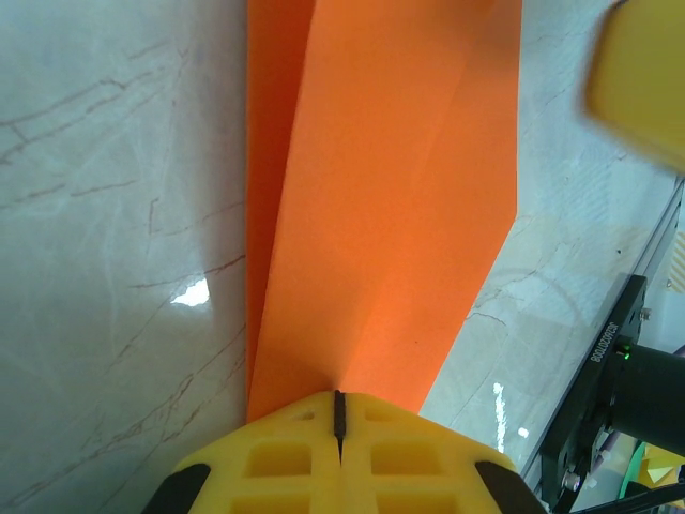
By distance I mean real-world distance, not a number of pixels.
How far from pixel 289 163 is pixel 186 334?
0.033m

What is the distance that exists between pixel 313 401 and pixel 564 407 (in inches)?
9.14

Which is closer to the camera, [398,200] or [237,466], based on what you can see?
[237,466]

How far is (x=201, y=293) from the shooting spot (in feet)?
0.220

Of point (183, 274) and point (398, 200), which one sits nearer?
point (183, 274)

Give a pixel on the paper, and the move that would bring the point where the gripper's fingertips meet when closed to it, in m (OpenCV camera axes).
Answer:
(385,193), offset (0.010, -0.049, -0.003)

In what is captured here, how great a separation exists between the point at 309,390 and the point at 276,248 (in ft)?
0.104

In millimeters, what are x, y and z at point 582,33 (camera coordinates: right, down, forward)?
(98, -90, 166)

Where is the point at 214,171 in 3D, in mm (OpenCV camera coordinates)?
(-19, -13, 65)

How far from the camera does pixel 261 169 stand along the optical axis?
0.226 ft

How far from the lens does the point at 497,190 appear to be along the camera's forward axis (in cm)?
12.8

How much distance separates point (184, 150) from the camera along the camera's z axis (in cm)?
6.1

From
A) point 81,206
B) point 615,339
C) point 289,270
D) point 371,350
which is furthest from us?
point 615,339

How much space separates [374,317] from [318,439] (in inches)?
1.31

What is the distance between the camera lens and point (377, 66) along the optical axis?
81 millimetres

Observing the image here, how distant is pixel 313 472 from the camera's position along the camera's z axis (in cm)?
6.1

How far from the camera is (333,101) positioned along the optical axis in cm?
7.5

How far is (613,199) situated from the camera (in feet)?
0.831
